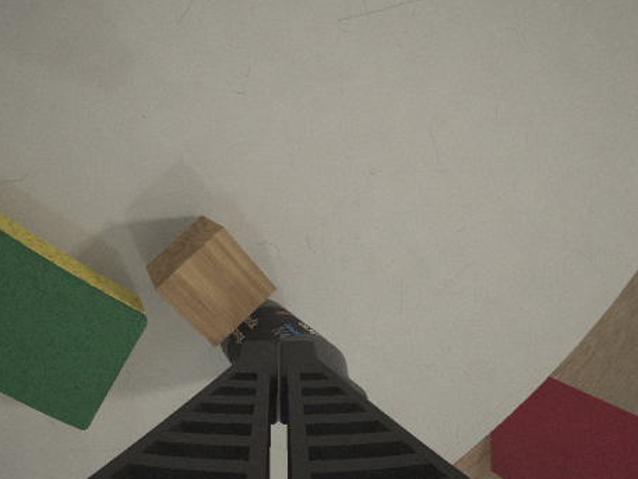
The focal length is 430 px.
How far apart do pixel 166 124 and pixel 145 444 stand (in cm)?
17.4

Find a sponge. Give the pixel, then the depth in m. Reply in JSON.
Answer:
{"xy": [18, 313], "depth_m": 0.150}

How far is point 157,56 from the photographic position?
0.626 feet

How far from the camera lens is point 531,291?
378mm

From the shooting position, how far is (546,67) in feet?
1.12

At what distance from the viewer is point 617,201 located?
460mm

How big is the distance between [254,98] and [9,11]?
0.14m

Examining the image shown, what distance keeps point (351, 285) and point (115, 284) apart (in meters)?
0.14

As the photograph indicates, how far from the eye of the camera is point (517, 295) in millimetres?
367

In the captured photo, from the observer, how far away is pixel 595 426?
5.736 feet

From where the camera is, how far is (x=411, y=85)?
26.8 centimetres

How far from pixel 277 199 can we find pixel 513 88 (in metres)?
0.23

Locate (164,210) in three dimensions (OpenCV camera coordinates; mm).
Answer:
(-78, -15, 207)

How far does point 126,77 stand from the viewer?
0.609ft

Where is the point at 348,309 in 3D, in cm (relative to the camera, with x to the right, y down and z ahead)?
(1.9, 4.5, 27.4)

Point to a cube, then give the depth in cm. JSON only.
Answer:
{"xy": [210, 279], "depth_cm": 18.4}
